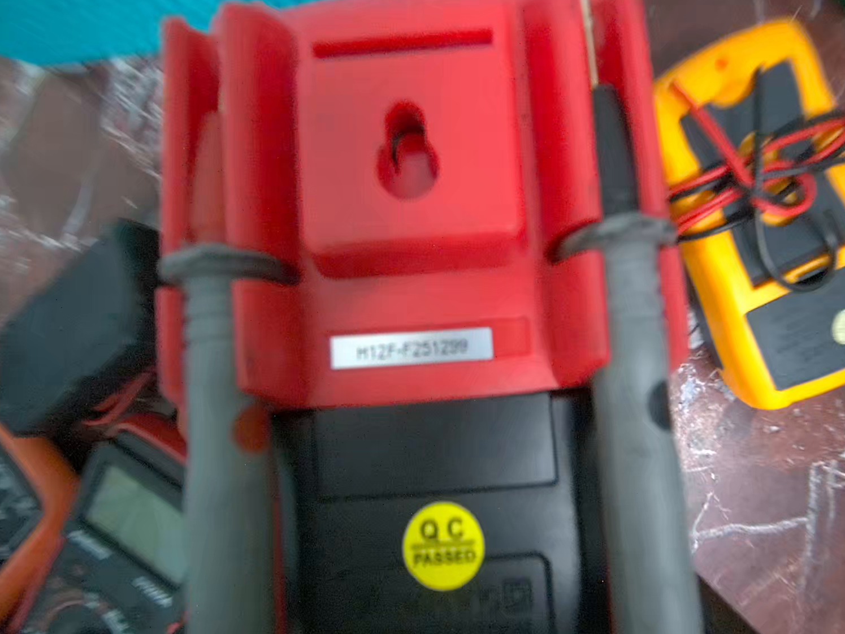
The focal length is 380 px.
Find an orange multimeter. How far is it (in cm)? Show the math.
Position in the image: (806, 292)
Opposite edges: (720, 41), (837, 386)
Span in pixels = √((837 − 720)² + (386 − 41)²) = 364 px
Physical span ≈ 13.7 cm
Depth = focal length × physical span ÷ span in pixels = 380 × 13.7 ÷ 364 = 14.3 cm
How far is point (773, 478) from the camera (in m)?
0.18
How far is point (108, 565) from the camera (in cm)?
19.2
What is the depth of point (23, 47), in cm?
21.1
